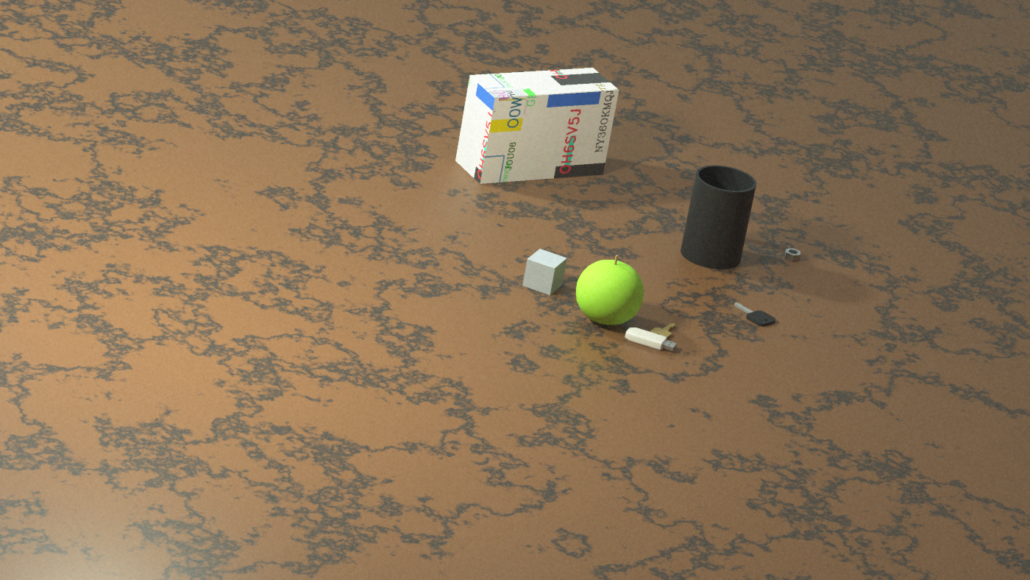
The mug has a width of 0.07 metres.
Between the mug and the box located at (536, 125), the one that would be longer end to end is the box.
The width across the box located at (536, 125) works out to 0.12 metres.
